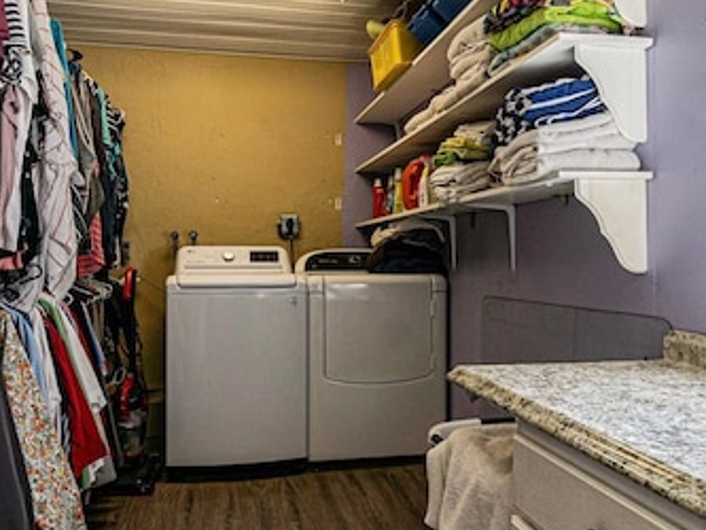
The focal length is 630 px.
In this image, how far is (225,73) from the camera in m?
3.76

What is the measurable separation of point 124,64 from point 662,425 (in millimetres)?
3512

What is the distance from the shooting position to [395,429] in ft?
10.6

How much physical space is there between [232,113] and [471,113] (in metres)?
1.87

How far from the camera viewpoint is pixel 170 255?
145 inches

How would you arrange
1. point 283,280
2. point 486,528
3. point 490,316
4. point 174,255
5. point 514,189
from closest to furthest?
point 486,528, point 514,189, point 490,316, point 283,280, point 174,255

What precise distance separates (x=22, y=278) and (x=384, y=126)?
2587mm

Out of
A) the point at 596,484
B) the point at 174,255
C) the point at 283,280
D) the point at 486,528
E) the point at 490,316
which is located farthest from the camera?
the point at 174,255

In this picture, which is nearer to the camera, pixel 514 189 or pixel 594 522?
pixel 594 522

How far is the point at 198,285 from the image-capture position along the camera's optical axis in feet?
9.93

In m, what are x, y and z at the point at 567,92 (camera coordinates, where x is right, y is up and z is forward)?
(0.53, 0.43, 1.62)

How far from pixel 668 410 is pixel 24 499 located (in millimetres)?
1423

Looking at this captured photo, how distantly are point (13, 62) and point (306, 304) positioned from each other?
185cm

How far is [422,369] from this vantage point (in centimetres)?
327

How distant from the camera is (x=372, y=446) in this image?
10.5ft

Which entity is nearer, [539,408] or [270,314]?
[539,408]

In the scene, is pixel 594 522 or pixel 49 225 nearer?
pixel 594 522

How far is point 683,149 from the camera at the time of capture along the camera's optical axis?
1.50m

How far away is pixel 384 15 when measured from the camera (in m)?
3.21

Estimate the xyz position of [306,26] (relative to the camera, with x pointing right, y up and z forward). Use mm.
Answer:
(-247, 1233, 3325)

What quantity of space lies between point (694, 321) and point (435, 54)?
1.44 meters

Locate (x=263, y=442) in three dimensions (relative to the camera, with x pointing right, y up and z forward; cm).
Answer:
(-44, -88, 306)

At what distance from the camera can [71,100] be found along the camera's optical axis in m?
2.11
